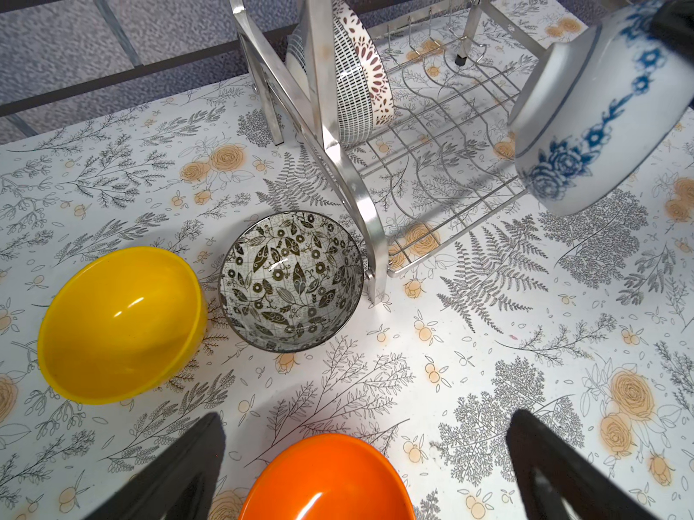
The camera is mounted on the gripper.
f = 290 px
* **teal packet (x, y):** not visible
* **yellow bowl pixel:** column 122, row 324
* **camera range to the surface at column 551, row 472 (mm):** 68
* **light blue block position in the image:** not in view
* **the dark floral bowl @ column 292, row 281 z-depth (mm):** 295
